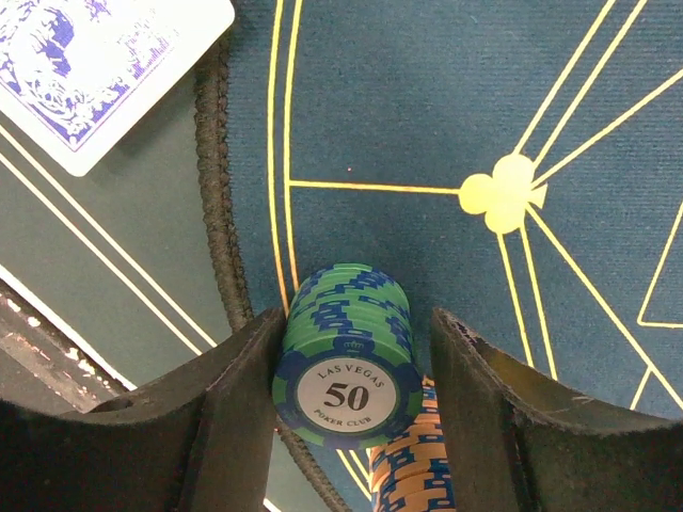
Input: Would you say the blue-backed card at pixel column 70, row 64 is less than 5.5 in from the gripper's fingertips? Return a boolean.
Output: True
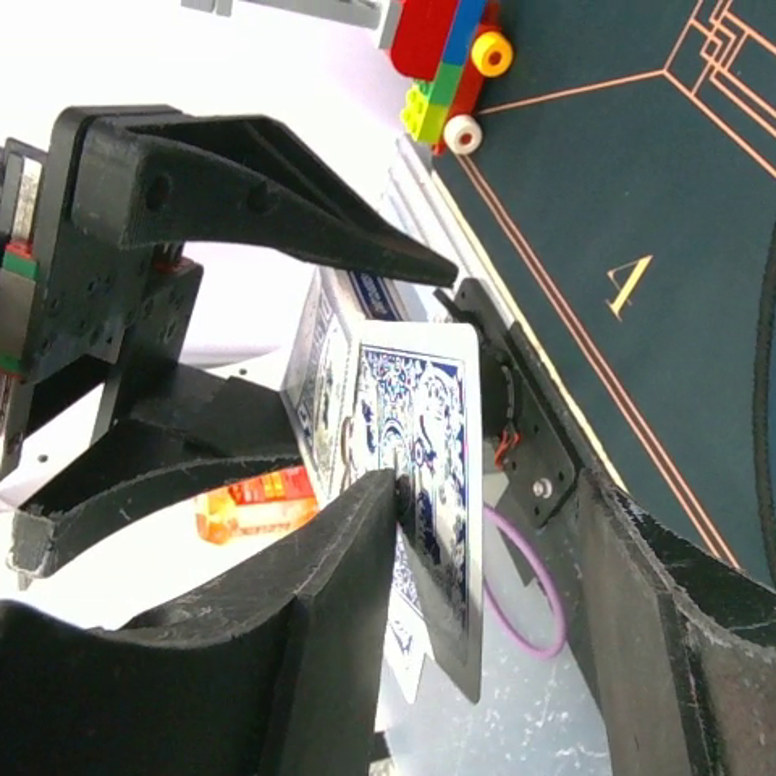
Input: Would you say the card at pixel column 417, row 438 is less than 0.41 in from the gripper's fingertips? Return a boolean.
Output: False
